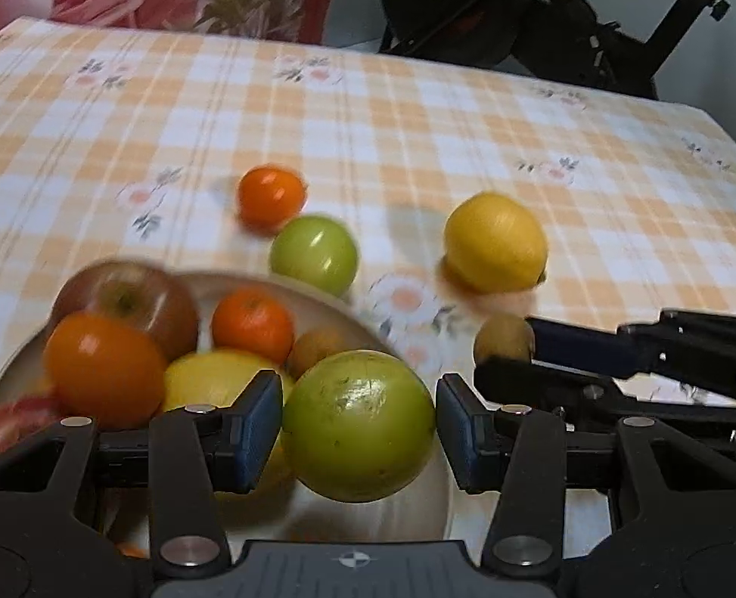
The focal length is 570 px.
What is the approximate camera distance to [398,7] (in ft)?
4.756

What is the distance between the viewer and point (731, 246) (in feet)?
1.385

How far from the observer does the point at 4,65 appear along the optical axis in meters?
0.416

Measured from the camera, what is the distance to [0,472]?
0.074m

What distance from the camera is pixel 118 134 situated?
0.372 metres

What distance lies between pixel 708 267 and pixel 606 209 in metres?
0.099

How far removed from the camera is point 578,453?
98 millimetres

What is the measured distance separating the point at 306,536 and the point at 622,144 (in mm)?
471

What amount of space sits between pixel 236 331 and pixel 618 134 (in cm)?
45.4

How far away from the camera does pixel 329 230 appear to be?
0.927ft

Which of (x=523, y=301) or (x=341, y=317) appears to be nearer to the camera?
(x=341, y=317)

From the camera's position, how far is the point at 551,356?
22.6 centimetres

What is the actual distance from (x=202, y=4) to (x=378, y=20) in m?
0.984

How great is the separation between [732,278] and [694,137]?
259mm

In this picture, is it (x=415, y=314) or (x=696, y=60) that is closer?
(x=415, y=314)

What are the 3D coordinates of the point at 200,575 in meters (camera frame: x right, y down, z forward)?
(-0.020, 0.033, 0.059)

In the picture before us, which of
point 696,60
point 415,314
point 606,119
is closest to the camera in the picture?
point 415,314

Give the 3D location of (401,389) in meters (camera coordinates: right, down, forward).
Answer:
(0.009, 0.024, 0.150)

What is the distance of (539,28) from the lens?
123.7cm

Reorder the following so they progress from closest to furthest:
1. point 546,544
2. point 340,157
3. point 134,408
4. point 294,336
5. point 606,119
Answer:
1. point 546,544
2. point 134,408
3. point 294,336
4. point 340,157
5. point 606,119

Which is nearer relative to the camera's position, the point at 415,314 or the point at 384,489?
the point at 384,489

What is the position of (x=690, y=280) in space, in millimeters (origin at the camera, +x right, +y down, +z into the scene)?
(243, -10, 378)

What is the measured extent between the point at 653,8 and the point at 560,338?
1431mm
